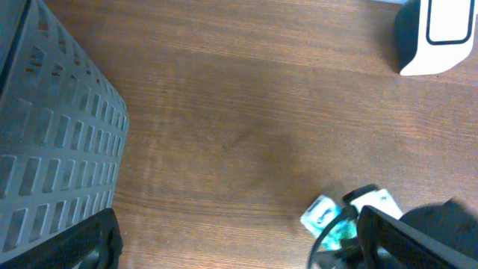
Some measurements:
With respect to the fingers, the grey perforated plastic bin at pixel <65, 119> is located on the left.
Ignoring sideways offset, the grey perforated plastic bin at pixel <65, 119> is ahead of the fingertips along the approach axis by 127 millimeters.
